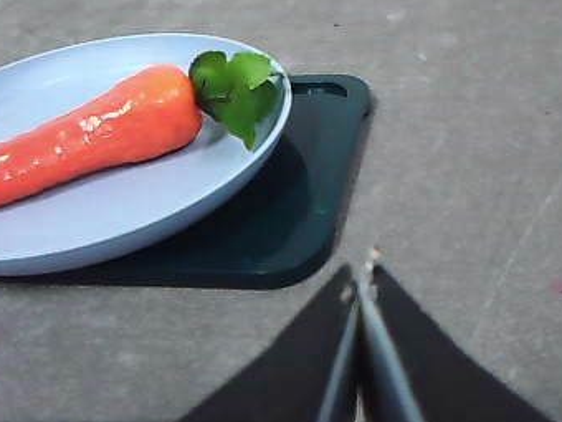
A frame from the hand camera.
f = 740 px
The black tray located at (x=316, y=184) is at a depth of 0.34 m.
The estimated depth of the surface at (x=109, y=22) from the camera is 0.54 m.
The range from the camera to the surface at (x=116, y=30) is 0.53 m.
